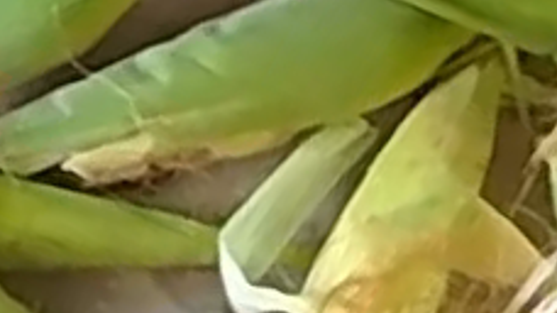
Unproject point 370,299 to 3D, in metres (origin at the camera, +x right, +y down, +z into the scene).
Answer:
(0.035, 0.055, 0.548)

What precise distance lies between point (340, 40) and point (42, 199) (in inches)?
5.81

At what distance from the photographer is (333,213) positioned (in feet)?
2.031

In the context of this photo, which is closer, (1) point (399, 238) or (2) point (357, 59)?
(1) point (399, 238)

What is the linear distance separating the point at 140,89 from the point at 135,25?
48 mm

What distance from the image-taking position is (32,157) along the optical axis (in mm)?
586

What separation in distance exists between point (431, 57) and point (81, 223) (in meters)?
0.171

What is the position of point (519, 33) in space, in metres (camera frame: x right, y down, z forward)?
(0.101, -0.052, 0.596)

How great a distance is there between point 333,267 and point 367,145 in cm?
7.6

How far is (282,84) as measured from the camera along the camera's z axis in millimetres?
611

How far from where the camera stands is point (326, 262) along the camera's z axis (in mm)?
585

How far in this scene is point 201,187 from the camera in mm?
649

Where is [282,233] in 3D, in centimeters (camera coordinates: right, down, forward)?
(0.2, 3.3, 61.0)

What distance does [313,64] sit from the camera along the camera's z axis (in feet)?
2.020

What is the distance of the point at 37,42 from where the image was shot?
22.59 inches

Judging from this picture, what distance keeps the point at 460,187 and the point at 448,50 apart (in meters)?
0.077

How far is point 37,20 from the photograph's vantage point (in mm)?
573

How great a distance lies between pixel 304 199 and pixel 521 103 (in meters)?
0.109

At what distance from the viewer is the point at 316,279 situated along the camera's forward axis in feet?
1.893
